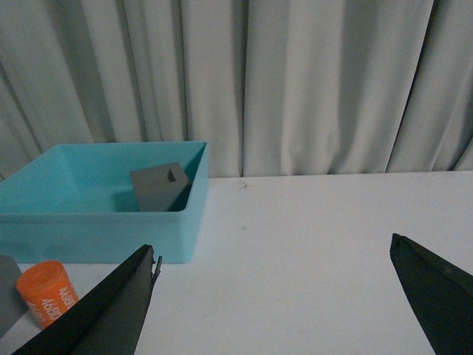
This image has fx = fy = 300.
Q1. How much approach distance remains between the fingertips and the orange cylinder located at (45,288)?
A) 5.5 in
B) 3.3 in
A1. A

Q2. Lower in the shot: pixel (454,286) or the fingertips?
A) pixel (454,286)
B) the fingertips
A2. A

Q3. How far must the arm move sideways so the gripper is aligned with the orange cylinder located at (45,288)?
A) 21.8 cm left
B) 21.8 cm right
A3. A

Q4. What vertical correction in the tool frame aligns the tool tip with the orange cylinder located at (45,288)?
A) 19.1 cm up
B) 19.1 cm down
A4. B

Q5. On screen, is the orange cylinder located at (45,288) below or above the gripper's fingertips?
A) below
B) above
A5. A

